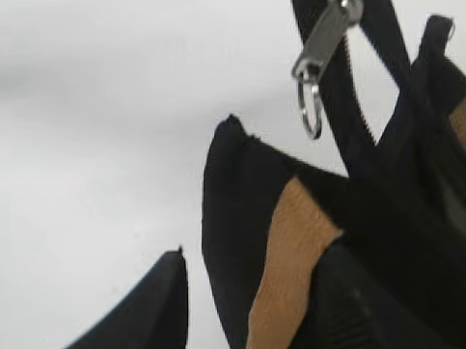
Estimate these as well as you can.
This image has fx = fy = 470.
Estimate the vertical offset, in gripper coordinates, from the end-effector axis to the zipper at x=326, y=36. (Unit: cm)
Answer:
The gripper should go 5.6cm up.
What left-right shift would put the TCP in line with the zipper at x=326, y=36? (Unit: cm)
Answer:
2.3cm right, more or less.
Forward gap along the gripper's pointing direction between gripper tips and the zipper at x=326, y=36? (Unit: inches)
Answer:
Something like 2.0in.
